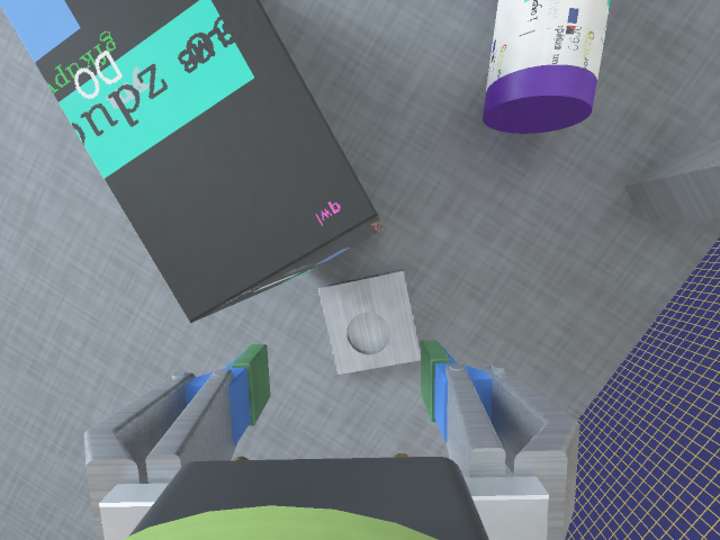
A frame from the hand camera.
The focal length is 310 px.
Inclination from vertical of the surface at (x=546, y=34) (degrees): 69
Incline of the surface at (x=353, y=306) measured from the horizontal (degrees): 0
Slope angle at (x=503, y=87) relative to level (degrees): 59
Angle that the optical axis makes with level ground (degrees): 83
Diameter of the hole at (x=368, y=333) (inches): 1.3
